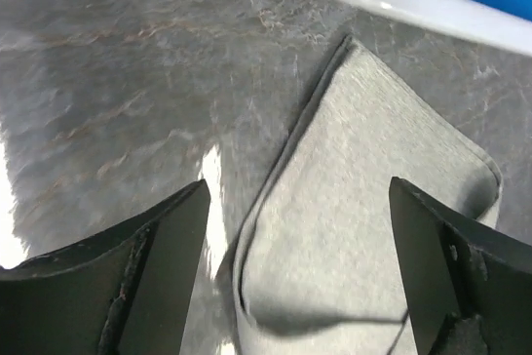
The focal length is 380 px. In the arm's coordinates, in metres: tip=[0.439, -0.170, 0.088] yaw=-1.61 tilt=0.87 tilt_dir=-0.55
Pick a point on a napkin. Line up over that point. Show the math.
Napkin: pixel (375, 150)
Going straight down, the gripper lands at: (231, 158)
Error right in the image ≈ 0.105 m
Error up in the image ≈ -0.006 m (measured parallel to the ground, though from here the point appears above the landing spot)
Image right, in the arm's axes = (cos(yaw), sin(yaw)) = (cos(-1.61), sin(-1.61)) = (-0.039, -0.999)
Image up, in the arm's axes = (-sin(yaw), cos(yaw)) = (0.999, -0.039)
Move = error right * image right + error up * image up = 0.105 * (-0.039, -0.999) + (-0.006) * (0.999, -0.039) = (-0.010, -0.105) m
Goal = tip + move = (0.439, -0.170) + (-0.010, -0.105) = (0.429, -0.275) m
Distance to move = sqrt((-0.010)^2 + (-0.105)^2) = 0.105 m
Already lined up (within 0.02 m)? 0.105 >= 0.02, so no
